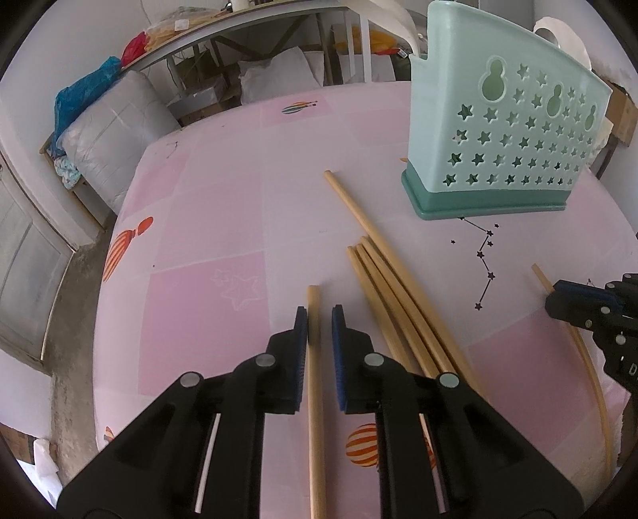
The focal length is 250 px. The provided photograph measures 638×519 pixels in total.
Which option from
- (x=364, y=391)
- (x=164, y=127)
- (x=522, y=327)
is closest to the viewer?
(x=364, y=391)

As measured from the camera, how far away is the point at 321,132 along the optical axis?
25.0 centimetres

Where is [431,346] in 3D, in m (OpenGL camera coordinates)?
(0.056, -0.046, -0.108)

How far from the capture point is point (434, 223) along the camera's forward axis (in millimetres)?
159

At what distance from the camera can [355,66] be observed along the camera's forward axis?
1.22 metres

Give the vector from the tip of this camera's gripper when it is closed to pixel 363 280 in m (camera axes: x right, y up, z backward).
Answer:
(0.024, 0.020, -0.007)

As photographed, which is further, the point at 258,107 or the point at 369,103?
the point at 258,107

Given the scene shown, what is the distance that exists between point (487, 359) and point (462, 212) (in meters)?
0.10

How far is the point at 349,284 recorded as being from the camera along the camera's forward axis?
14.1cm

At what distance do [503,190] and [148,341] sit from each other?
0.27 meters

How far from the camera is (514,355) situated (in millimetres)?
98

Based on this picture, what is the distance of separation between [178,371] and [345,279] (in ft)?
0.39

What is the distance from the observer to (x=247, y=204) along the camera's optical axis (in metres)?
0.19

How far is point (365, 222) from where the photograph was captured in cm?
16.1

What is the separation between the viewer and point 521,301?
0.12 metres

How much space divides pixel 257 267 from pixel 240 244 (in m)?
0.03

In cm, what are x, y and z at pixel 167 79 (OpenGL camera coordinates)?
(-108.1, 123.5, -113.8)

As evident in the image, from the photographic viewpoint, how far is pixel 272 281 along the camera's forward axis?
0.15 metres

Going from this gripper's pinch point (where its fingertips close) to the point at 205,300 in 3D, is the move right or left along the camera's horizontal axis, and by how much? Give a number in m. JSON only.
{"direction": "left", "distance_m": 0.074}

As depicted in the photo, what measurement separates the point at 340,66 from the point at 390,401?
169.9cm

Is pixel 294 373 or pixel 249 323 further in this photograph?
pixel 249 323

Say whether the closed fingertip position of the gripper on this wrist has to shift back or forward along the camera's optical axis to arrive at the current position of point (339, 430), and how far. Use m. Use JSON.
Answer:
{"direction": "back", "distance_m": 0.036}

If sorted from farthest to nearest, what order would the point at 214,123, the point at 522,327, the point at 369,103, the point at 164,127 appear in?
the point at 164,127 > the point at 214,123 > the point at 369,103 > the point at 522,327

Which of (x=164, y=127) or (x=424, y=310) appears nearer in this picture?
(x=424, y=310)

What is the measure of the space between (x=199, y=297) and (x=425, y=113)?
0.603ft

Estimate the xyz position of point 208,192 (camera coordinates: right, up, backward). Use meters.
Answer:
(-0.107, 0.059, -0.211)

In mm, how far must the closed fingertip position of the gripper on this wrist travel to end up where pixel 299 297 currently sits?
18
